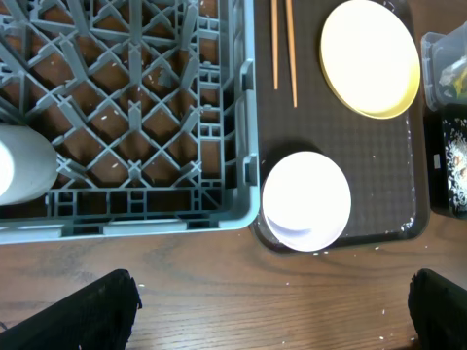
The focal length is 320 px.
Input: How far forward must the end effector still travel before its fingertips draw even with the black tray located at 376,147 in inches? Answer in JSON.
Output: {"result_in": 15.1}
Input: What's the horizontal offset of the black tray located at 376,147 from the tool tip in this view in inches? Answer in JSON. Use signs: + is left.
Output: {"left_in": -6.4}
